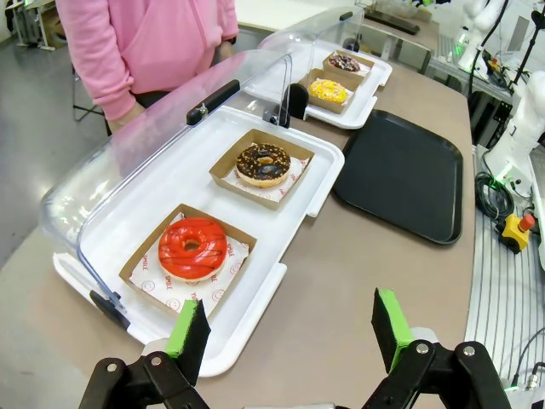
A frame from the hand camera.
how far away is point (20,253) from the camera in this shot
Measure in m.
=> 0.403 metres
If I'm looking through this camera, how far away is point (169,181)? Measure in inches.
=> 20.4 inches
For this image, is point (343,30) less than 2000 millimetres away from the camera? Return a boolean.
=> true
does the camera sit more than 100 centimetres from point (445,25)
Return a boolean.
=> true
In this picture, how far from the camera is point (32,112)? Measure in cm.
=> 198.1 centimetres
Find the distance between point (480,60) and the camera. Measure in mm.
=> 1526 millimetres
